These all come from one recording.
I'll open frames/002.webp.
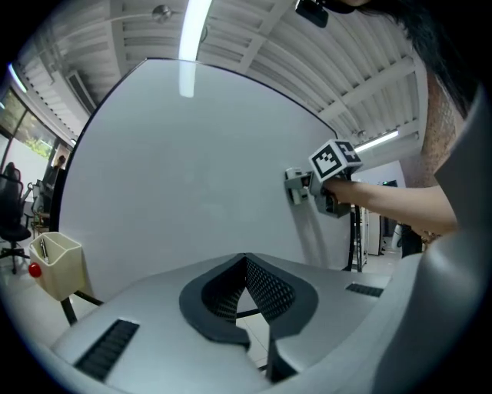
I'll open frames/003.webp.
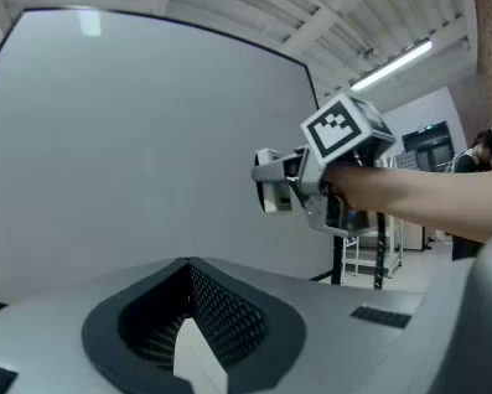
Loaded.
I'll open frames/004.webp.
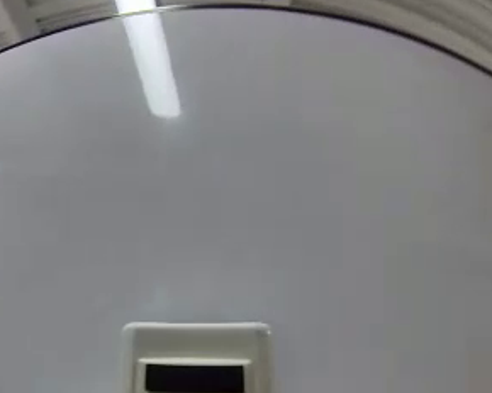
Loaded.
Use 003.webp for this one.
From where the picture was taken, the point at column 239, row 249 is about 494 millimetres away.
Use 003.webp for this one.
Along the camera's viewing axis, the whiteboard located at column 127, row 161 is 348 millimetres out.
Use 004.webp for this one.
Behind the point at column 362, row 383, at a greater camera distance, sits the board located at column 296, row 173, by 69 millimetres.
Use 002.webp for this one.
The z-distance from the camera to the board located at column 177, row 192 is 226 millimetres.
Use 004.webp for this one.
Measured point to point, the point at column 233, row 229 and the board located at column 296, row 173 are 54 millimetres apart.
